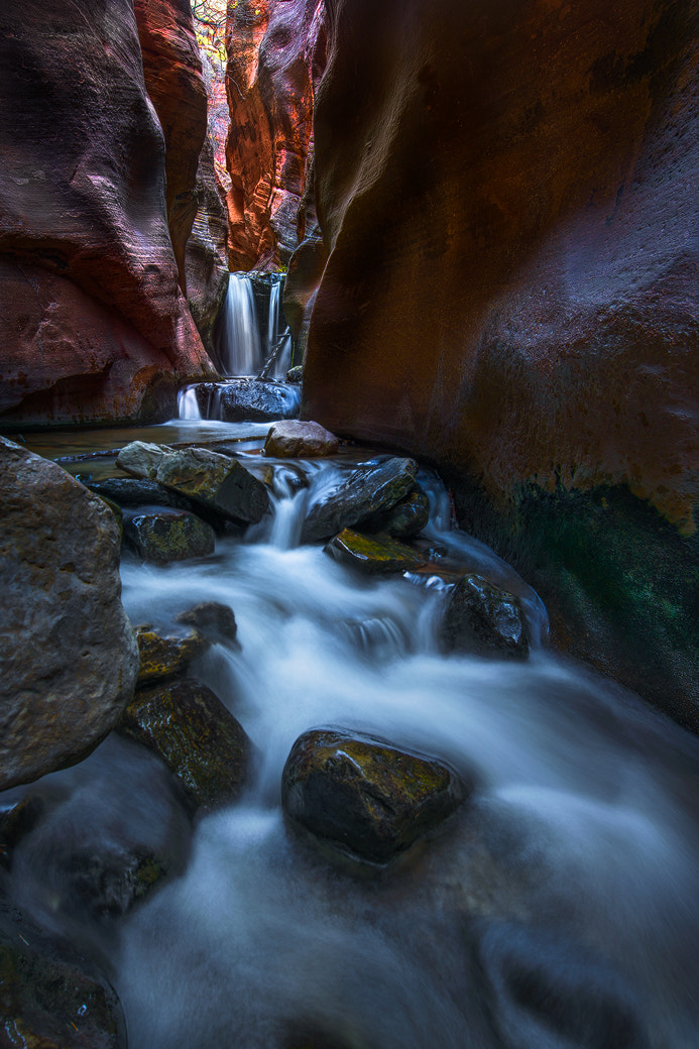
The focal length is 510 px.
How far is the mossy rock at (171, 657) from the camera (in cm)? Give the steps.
Opposite edges: (137, 645), (208, 645)
Actual size ≈ 28.7 cm
Size in the image = 208 - 137 = 71 px
Distance = focal length · actual size / size in the image = 510 · 28.7 / 71 = 206.2 cm
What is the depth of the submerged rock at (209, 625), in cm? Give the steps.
Opposite edges: (177, 616), (237, 627)
Actual size ≈ 30.2 cm
Size in the image = √((237 - 177)² + (627 - 616)²) = 61 px
Distance = focal length · actual size / size in the image = 510 · 30.2 / 61 = 252.5 cm
